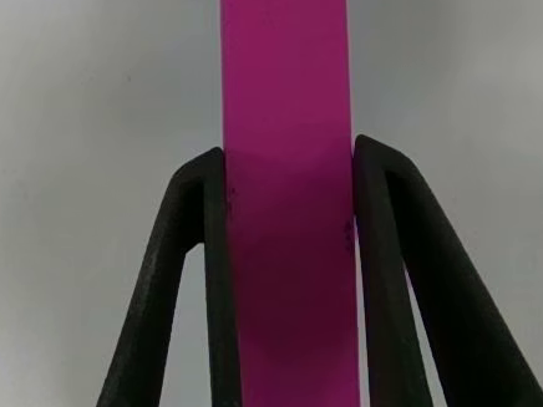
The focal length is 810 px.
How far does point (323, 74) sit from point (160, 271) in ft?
0.140

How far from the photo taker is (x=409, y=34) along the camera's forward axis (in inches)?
6.12

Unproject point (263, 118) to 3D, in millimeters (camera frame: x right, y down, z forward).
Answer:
(-2, -13, 126)

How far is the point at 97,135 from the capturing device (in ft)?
0.505

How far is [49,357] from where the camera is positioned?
15.4 centimetres

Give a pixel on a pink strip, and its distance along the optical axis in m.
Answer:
[288,125], 0.126 m

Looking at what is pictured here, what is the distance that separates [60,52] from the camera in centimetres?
15.4

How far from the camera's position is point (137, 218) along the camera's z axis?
154mm

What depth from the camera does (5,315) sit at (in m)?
0.153

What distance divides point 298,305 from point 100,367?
0.163 ft

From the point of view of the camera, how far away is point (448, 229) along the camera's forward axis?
0.362ft

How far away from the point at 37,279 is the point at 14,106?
34 millimetres

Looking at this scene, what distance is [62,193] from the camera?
154 millimetres

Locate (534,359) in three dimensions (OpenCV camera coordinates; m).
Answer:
(0.049, 0.029, 0.156)

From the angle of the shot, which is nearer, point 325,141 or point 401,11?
point 325,141

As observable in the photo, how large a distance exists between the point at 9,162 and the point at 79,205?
0.016m
